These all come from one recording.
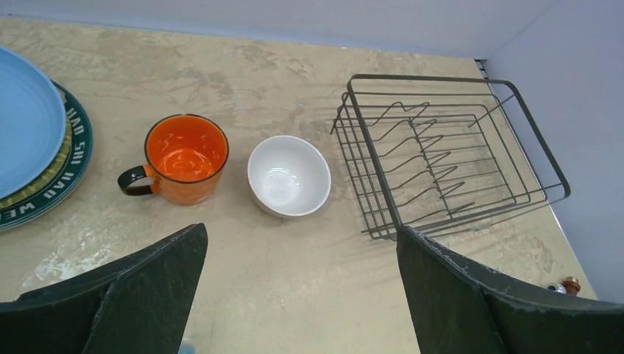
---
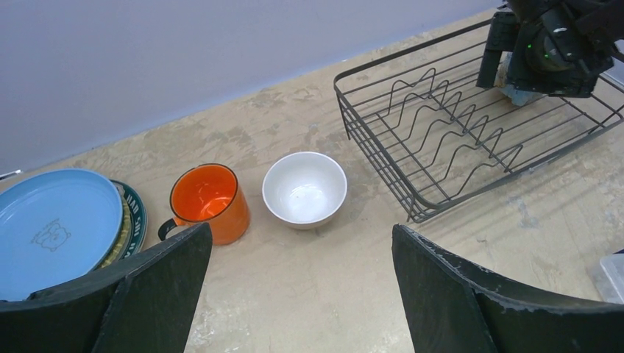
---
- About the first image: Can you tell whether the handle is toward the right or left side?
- Left.
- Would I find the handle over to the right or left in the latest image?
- Left.
